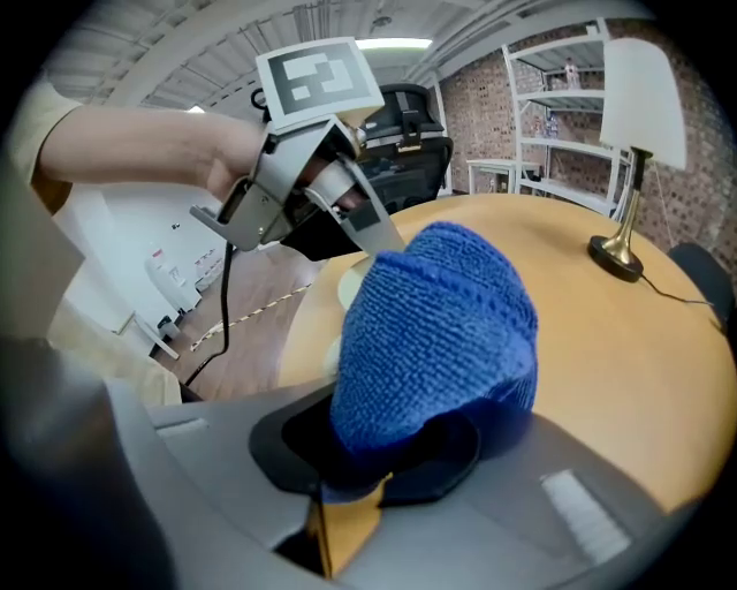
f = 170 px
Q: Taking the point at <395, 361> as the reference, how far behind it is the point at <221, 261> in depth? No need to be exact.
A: Around 290 cm
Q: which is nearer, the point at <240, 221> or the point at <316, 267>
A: The point at <240, 221>
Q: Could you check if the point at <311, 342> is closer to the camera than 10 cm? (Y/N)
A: N
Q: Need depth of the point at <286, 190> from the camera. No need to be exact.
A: Around 9 cm
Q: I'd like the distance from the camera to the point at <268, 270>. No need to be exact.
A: Around 245 cm
